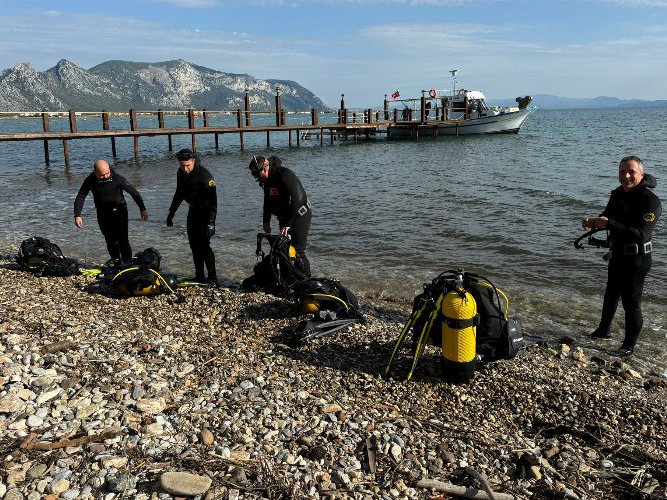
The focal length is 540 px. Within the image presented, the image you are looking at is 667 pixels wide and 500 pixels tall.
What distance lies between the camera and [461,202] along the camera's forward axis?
16.7m

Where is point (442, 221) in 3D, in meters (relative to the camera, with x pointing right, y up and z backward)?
(2.85, 0.75, -13.96)

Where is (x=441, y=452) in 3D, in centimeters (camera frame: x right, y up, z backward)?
(76, -142, -375)

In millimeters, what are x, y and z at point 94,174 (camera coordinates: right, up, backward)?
(-3581, 1132, -8103)

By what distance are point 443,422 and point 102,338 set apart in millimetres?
3579

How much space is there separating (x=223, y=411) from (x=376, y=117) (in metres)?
45.1

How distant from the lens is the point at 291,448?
372 centimetres

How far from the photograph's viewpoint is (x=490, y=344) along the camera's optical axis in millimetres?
4937

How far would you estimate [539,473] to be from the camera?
355cm

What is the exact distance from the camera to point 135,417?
13.0 ft

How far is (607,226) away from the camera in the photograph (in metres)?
5.72

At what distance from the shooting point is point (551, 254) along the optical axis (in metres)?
10.6

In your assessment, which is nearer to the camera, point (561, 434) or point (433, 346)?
point (561, 434)

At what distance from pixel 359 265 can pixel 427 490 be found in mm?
7088

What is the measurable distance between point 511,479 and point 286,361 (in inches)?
97.4

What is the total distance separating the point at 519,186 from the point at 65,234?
49.3ft

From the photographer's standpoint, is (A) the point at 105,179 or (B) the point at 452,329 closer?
(B) the point at 452,329

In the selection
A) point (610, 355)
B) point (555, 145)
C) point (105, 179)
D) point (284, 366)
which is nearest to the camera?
point (284, 366)

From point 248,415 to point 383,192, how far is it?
15.7 meters

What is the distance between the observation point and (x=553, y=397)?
15.4ft

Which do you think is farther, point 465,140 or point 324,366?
point 465,140

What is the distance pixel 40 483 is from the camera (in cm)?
316

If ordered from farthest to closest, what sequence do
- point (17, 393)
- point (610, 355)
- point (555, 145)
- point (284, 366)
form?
point (555, 145) > point (610, 355) > point (284, 366) > point (17, 393)
